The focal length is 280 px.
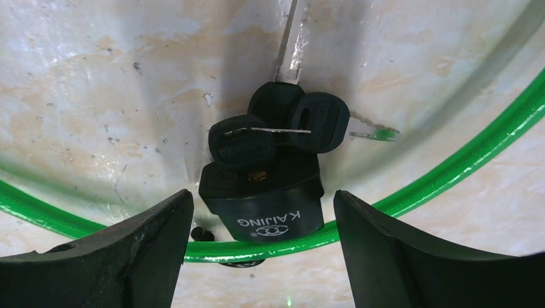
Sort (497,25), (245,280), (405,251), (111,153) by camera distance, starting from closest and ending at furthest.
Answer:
(405,251) → (497,25) → (111,153) → (245,280)

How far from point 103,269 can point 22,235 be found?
0.16m

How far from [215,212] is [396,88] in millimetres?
105

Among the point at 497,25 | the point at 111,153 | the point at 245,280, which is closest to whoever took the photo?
the point at 497,25

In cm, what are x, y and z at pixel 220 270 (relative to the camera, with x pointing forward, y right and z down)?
(22.1, -4.1, 9.1)

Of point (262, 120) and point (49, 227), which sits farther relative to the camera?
point (49, 227)

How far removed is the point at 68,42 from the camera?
10.3 cm

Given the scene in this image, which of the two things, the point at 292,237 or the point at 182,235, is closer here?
the point at 182,235

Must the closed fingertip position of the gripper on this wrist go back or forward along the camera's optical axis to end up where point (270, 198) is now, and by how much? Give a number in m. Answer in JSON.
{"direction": "back", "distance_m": 0.022}

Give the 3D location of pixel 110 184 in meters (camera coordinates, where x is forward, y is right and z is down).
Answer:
(0.151, -0.089, 0.016)

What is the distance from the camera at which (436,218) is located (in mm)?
201

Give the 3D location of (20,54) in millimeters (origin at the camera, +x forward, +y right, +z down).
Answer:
(105, -96, -39)

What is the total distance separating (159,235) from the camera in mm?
100

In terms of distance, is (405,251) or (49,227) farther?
(49,227)

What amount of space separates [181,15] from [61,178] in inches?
4.35

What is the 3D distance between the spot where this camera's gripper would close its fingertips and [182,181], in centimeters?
4.7

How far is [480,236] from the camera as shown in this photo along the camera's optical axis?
22.3cm

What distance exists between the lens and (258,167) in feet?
0.41

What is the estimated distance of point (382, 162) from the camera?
0.16 m

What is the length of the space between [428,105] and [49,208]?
7.92 inches

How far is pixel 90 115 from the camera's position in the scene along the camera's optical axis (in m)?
0.12

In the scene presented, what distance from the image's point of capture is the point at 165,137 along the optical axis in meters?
0.14

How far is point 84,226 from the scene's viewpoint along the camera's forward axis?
14.9 centimetres

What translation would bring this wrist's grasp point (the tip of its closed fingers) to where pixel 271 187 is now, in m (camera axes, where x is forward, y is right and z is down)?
(-0.026, 0.003, -0.006)

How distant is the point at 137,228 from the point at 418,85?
0.429ft

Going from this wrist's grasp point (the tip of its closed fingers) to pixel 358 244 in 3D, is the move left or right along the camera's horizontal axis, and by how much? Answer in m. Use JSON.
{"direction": "right", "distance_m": 0.038}

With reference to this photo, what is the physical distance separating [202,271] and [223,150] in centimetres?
14.3
